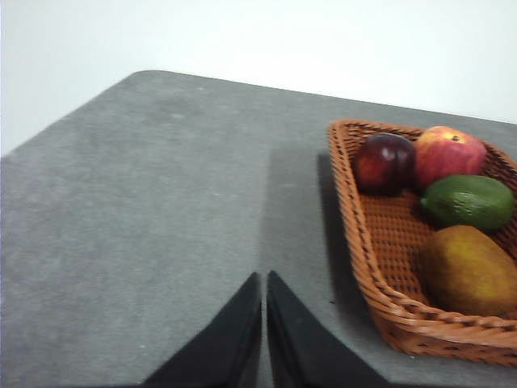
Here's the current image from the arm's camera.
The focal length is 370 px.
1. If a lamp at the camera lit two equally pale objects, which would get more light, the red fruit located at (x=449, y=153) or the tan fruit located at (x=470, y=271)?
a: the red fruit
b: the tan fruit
b
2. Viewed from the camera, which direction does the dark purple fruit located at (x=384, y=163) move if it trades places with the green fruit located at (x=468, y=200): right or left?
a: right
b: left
a
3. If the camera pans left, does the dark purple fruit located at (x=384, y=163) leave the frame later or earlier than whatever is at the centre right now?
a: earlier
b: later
a
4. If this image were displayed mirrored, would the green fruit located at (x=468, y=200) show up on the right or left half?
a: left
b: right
a
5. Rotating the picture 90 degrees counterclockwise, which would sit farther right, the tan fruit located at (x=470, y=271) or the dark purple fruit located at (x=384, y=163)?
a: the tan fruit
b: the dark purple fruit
a
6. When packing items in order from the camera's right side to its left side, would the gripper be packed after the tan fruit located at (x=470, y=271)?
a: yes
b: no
a
